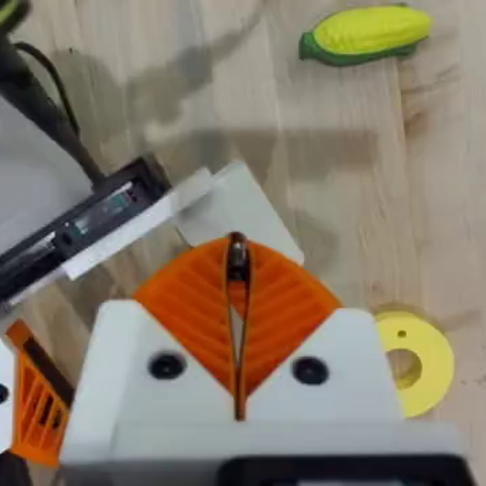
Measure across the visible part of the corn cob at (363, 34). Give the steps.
True size ≈ 9.0 cm
Edges: (298, 45), (431, 23)
Size in pixels = sqrt((431 - 298)^2 + (45 - 23)^2) = 135 px
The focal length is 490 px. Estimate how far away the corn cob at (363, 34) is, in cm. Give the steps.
Distance = focal length * true size / size in pixels = 490 * 9.0 / 135 = 32.7 cm
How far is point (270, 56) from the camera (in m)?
0.37
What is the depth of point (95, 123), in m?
0.38
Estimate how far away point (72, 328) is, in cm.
41.3
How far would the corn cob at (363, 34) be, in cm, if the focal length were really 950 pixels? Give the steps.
Distance = focal length * true size / size in pixels = 950 * 9.0 / 135 = 63.3 cm
